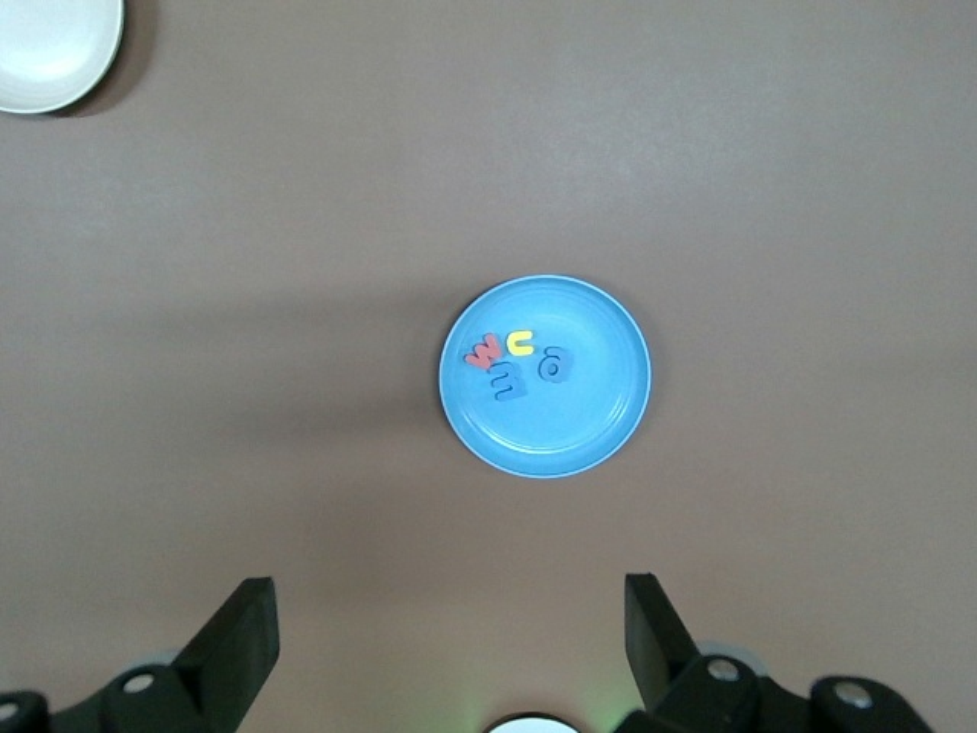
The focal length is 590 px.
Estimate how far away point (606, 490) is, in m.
0.605
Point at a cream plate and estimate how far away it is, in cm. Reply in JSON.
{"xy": [58, 45], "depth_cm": 50.7}
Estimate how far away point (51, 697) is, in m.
0.693
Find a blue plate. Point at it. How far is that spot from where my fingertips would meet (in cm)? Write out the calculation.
Where the fingertips would meet: pixel (453, 584), depth ≈ 16.4 cm
Blue plate: pixel (544, 358), depth ≈ 56.5 cm
Forward = object depth - fingertip depth = 56.5 - 16.4 = 40.1 cm
Right of the fingertips ≈ 6.0 cm
Down from the fingertips ≈ -7.0 cm
Total distance = sqrt(forward^2 + right^2 + down^2) = sqrt(40.1^2 + 6.0^2 + (-7.0)^2) = 41.1 cm
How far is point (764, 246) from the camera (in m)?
0.539
